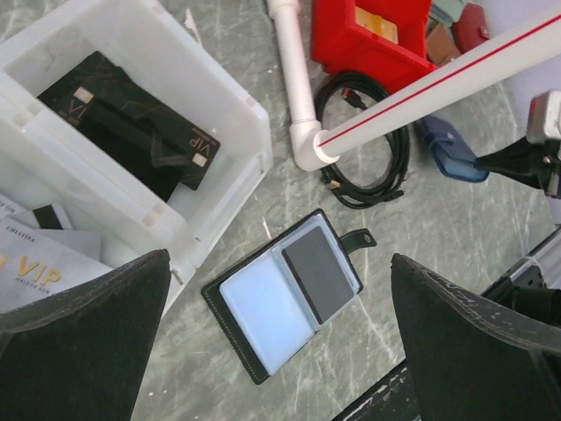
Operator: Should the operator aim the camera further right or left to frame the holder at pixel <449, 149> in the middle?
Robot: right
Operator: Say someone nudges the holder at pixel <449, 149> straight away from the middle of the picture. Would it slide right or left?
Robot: right
